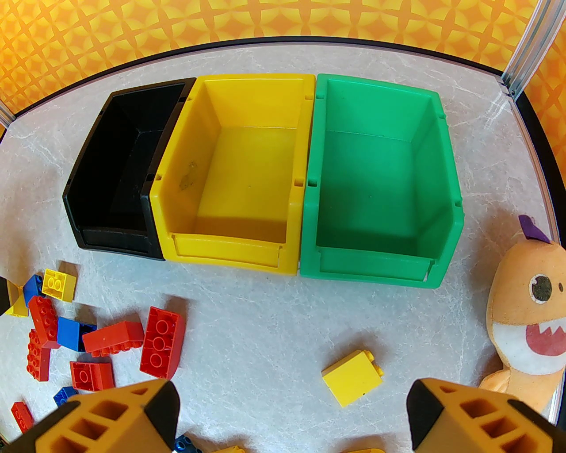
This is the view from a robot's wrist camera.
Q1. What horizontal direction, left or right, takes the yellow lego seen at (352, 383) to the orange plush monster in this picture?
1) left
2) right
A1. 2

Q2. The gripper won't move. Which way, right or left in this image, does the black container seen at (110, 239) have to travel to get in line with it?
1) right
2) left
A2. 1

Q3. What depth direction, closer to the camera or farther from it, takes the black container seen at (110, 239) to the orange plush monster?
1) farther
2) closer
A3. 2

